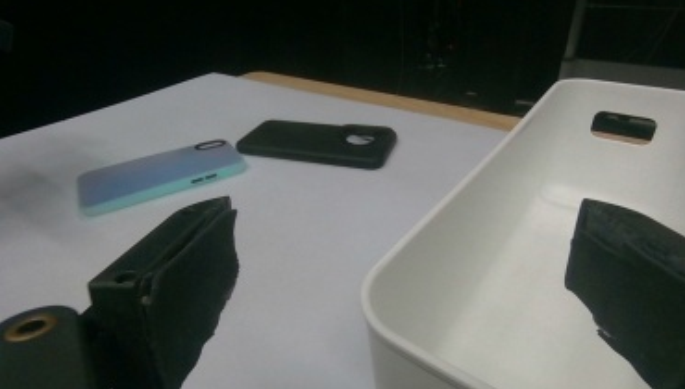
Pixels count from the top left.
<question>How far into the scene is the surface at <82, 276>, counting from the camera?
A: 13.9 cm B: 59.3 cm C: 28.7 cm</question>
<answer>C</answer>
<question>Can you tell me whether the surface at <517, 8> or the surface at <93, 132> is closer to the camera?
A: the surface at <517, 8> B: the surface at <93, 132></question>
<answer>B</answer>
<question>Let me know the depth of the surface at <569, 15>.
A: 695.8 cm B: 164.2 cm C: 338.1 cm</question>
<answer>B</answer>
<question>Which of these is closer to the viewer: the surface at <402, 28> or the surface at <199, 221>?
A: the surface at <402, 28> B: the surface at <199, 221></question>
<answer>B</answer>
<question>How far back from the lens is the surface at <82, 160>?
A: 21.6 cm B: 44.8 cm C: 31.1 cm D: 15.0 cm</question>
<answer>B</answer>
<question>Give me the direct distance from the surface at <82, 276> to the surface at <199, 221>.
A: 17.1 cm B: 26.1 cm C: 61.4 cm D: 40.0 cm</question>
<answer>B</answer>
